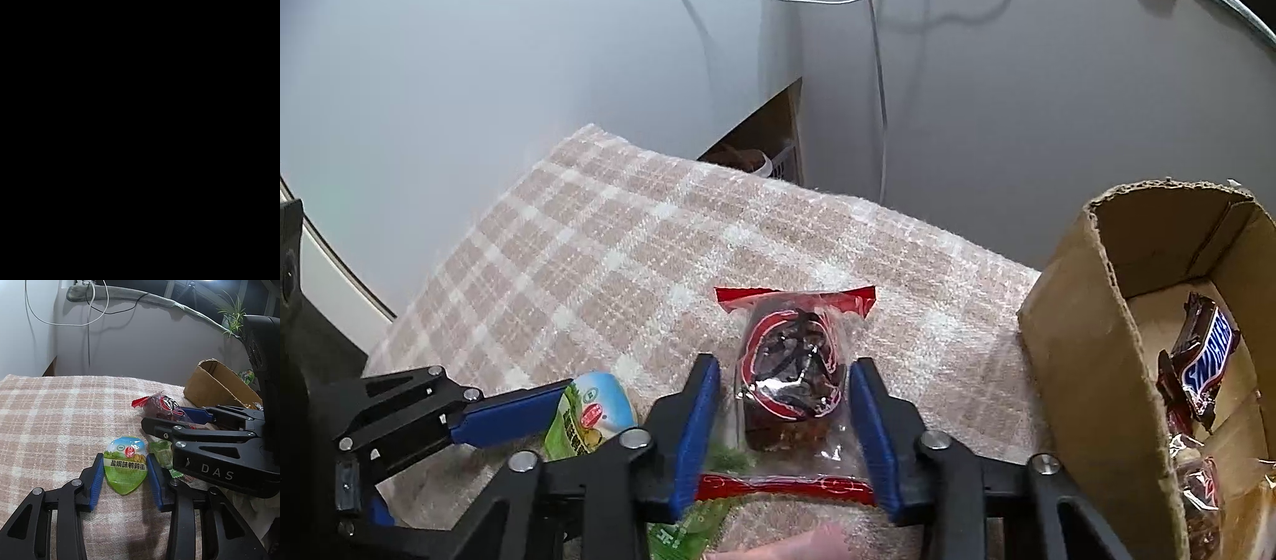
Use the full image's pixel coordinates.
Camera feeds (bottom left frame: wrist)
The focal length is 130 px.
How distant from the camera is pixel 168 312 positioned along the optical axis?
1.390 ft

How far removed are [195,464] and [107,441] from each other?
91 mm

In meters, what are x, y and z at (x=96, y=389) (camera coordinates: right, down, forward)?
(-0.060, -0.043, 0.178)

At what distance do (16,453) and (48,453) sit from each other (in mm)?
38

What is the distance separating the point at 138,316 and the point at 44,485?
0.594m

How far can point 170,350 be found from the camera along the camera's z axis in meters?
0.575

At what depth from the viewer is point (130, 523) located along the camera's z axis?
8.8 centimetres

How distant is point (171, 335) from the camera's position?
0.514m

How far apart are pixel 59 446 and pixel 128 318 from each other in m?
0.542

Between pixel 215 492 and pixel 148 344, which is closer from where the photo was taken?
pixel 215 492

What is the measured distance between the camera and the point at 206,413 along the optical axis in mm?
140

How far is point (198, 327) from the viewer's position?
489mm

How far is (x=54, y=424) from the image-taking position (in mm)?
126

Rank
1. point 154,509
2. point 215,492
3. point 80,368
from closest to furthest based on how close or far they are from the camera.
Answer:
point 215,492 → point 154,509 → point 80,368

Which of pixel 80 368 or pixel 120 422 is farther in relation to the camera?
pixel 80 368

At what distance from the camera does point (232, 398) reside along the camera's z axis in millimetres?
156

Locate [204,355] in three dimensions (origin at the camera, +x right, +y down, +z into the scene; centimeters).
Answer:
(35.8, -34.6, 61.4)

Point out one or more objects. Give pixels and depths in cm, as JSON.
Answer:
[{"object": "pink-and-cream plaid woven blanket", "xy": [26, 416], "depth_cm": 11.8}]
